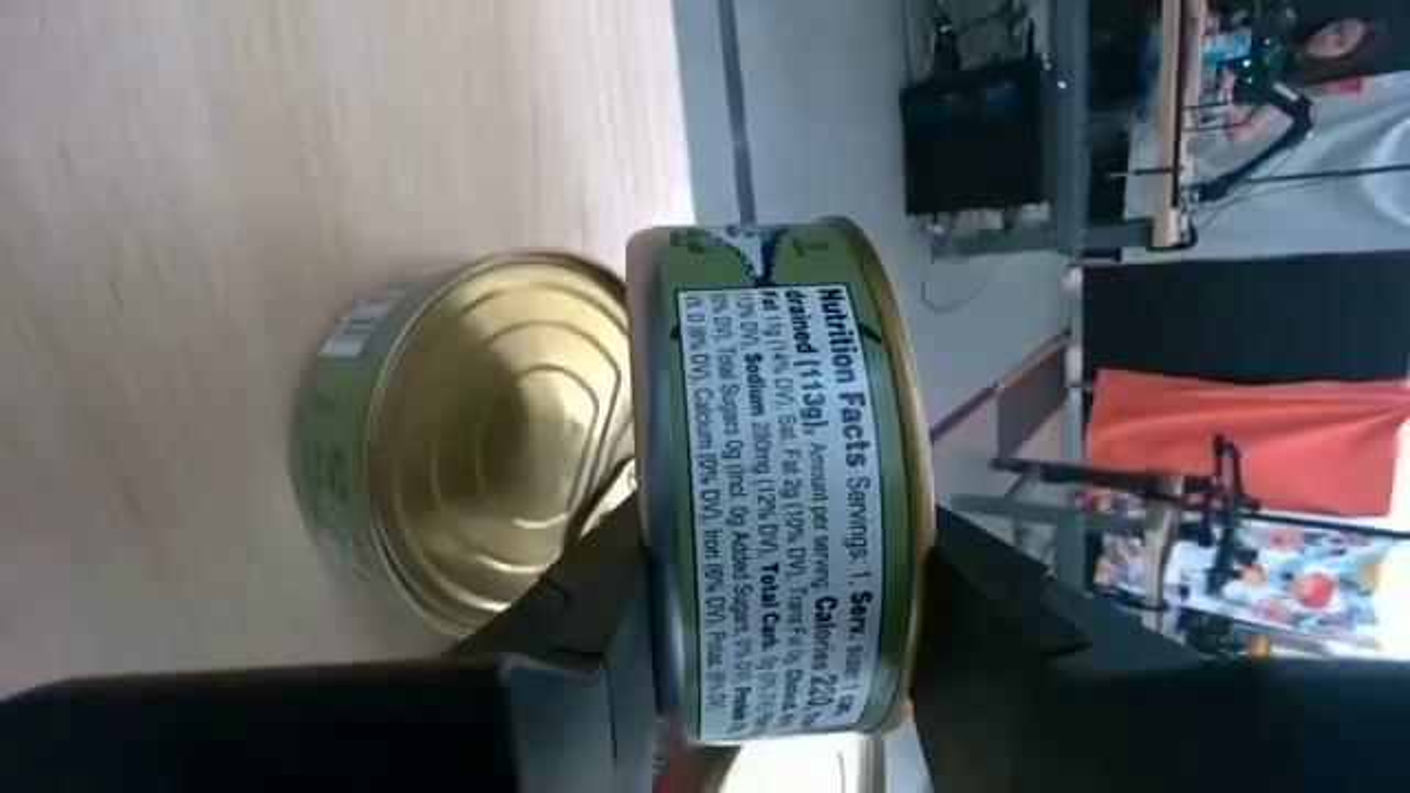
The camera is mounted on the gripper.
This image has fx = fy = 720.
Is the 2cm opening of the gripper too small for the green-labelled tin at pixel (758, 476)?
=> yes
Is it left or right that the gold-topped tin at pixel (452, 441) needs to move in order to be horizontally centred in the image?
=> right
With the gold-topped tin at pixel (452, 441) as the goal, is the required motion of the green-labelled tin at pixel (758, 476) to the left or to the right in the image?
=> left
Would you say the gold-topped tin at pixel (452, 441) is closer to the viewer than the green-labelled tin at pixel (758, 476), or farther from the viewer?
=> farther
